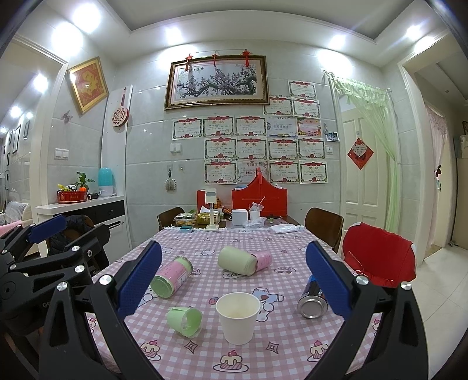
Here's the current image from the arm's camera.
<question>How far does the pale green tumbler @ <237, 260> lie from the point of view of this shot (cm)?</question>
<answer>48.8cm</answer>
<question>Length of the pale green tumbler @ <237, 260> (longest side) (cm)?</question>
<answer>11.7cm</answer>
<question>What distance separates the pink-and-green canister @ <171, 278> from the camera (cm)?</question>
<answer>38.1cm</answer>
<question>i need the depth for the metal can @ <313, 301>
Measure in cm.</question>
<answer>27.3cm</answer>
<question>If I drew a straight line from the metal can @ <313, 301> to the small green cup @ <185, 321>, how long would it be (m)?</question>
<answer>0.237m</answer>
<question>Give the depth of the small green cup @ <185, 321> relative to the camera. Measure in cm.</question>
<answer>24.6cm</answer>
